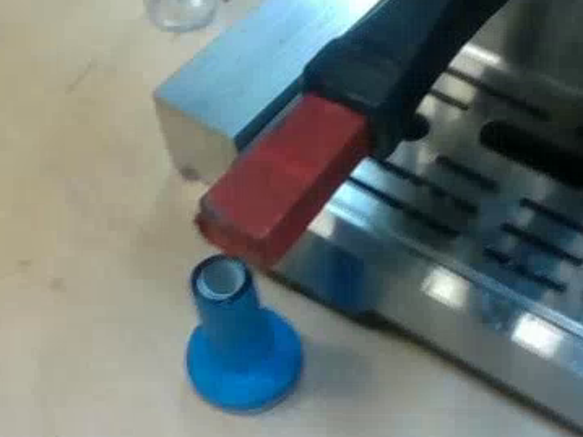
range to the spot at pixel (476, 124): 17 inches.
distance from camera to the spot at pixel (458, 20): 11 inches.
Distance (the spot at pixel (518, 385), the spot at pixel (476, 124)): 5 inches.
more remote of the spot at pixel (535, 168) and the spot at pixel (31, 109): The spot at pixel (31, 109).
